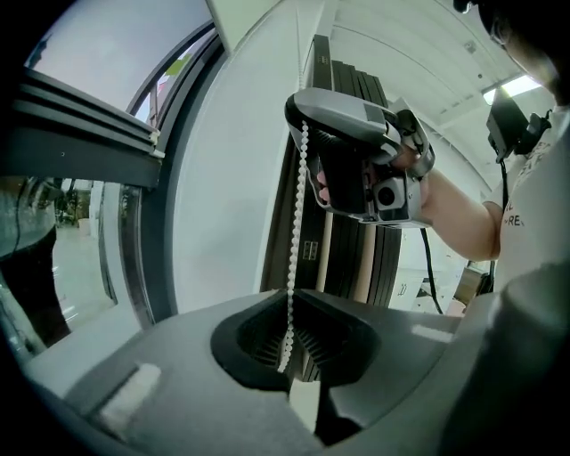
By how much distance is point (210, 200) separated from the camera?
0.29 metres

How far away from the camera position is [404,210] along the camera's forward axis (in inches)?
4.13

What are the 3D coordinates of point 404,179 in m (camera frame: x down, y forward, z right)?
(-0.046, 0.102, 0.116)

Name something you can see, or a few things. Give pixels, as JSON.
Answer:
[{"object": "thin white beaded pull chain", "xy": [296, 223]}]

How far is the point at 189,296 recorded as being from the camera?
0.32m

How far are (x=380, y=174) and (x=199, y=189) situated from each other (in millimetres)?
354

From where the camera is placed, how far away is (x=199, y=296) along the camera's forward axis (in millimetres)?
322

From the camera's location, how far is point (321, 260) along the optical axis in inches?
14.00

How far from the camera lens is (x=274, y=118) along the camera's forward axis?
26.1 cm

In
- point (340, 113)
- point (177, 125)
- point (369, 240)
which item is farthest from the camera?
point (369, 240)

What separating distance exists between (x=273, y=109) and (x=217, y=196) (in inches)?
9.72

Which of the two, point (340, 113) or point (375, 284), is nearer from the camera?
point (340, 113)

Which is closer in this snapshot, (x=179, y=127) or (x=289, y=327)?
(x=289, y=327)

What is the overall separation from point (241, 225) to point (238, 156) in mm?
159

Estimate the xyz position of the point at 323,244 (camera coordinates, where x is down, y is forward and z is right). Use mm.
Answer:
(49, 353, 101)

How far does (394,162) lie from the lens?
0.11m

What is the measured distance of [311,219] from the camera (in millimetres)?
332

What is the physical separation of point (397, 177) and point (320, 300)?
0.442ft
